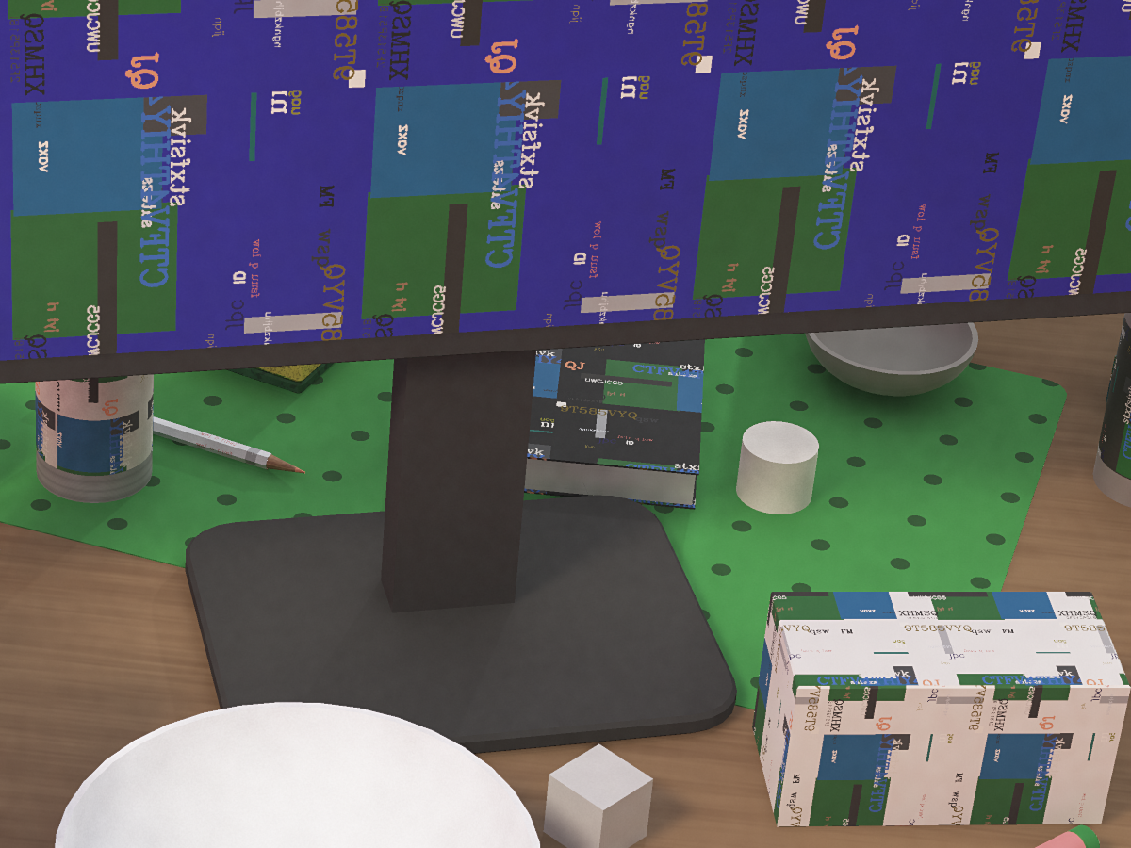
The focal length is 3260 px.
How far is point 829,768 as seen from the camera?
51.96 inches

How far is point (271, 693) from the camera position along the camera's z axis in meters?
1.366

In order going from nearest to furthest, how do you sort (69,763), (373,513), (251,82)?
(251,82) < (69,763) < (373,513)

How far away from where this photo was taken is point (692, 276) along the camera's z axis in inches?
53.13

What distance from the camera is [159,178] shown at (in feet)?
4.146

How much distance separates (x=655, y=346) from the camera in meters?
1.606

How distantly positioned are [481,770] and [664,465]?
285mm

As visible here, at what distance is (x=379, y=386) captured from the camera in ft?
5.225

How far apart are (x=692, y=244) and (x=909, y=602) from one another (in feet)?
0.570

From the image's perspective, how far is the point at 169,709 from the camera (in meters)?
1.368

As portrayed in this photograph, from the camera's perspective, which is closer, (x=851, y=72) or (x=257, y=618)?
(x=851, y=72)

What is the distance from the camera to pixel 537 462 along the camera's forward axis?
1517mm

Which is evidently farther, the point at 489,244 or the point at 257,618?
the point at 257,618

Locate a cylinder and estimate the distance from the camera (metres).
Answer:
(777, 467), 1.512 metres

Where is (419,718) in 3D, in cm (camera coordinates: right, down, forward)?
(-6.1, 12.3, 135.9)

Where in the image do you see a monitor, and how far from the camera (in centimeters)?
[513,244], 132.0 centimeters

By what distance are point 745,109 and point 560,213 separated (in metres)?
0.086

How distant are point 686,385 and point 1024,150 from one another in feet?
0.904

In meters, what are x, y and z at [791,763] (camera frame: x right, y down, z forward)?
(0.091, 0.137, 1.316)
